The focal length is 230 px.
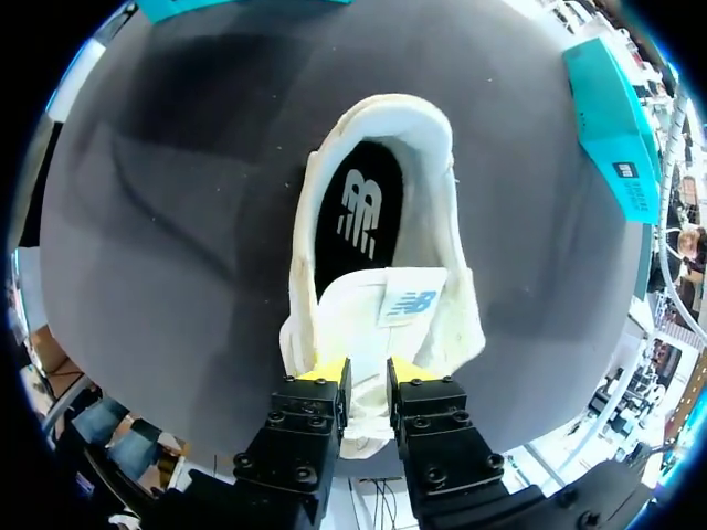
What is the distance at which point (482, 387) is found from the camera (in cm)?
26.5

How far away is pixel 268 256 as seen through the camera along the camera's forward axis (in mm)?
183

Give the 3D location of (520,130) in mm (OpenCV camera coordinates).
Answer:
(189, -176, 205)

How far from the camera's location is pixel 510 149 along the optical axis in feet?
0.679

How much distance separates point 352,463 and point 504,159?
0.442m

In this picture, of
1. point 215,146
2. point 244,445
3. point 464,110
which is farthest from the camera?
point 244,445

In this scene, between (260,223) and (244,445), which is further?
(244,445)

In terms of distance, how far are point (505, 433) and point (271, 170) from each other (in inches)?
22.02

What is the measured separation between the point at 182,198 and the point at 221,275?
0.085m

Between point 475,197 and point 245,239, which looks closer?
point 245,239

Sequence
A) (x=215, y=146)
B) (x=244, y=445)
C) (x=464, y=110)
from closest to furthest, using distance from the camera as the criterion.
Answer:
(x=215, y=146)
(x=464, y=110)
(x=244, y=445)

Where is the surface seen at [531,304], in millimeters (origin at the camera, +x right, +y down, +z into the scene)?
(217, 44, 255)

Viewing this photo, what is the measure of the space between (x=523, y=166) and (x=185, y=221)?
36.7 centimetres

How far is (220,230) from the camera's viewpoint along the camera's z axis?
0.556 ft

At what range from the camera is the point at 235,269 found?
179 millimetres

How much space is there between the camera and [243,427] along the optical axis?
20.9cm

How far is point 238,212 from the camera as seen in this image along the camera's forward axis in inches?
6.69

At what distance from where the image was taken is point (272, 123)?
0.524 feet

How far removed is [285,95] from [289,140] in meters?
0.050

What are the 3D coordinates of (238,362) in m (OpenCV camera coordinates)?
(-0.132, 0.091, 0.194)

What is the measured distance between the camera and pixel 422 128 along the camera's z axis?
8.0 cm

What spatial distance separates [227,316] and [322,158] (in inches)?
6.64

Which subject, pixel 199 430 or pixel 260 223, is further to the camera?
pixel 199 430
